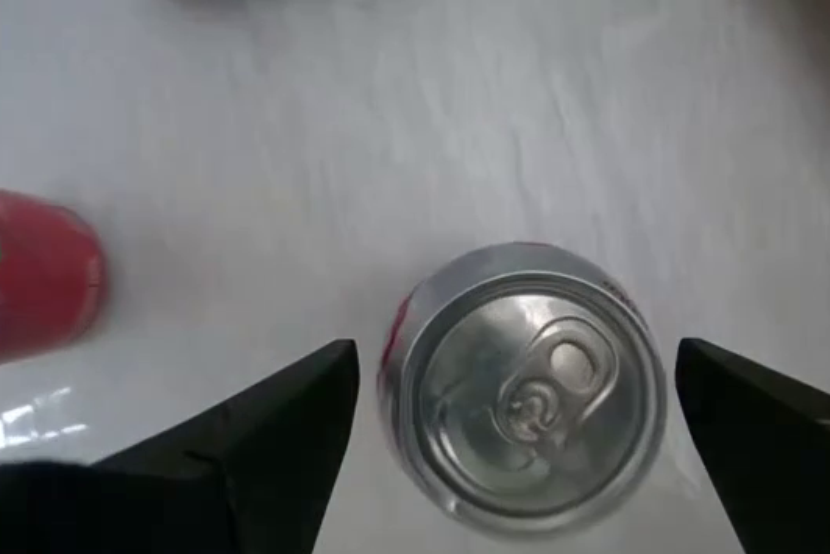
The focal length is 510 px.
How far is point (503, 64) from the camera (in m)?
0.22
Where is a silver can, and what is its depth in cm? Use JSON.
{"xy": [523, 384], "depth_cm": 10.5}
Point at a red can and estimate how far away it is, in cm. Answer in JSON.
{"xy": [41, 262], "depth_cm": 17.5}
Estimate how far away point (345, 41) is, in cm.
21.9
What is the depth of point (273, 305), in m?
0.22
